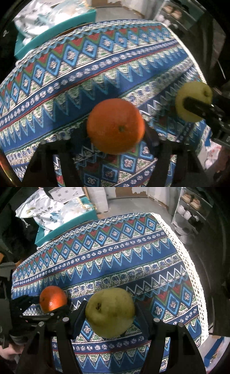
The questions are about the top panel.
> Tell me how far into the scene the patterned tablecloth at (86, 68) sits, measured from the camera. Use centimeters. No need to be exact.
approx. 14 cm
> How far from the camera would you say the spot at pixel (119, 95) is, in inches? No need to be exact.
approx. 6 in
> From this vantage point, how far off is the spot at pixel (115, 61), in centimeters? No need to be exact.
approx. 15 cm
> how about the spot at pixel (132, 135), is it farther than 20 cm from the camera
no
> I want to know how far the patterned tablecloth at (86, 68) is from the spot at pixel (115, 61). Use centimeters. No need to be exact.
approx. 5 cm
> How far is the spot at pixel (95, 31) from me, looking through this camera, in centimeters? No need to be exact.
approx. 14 cm
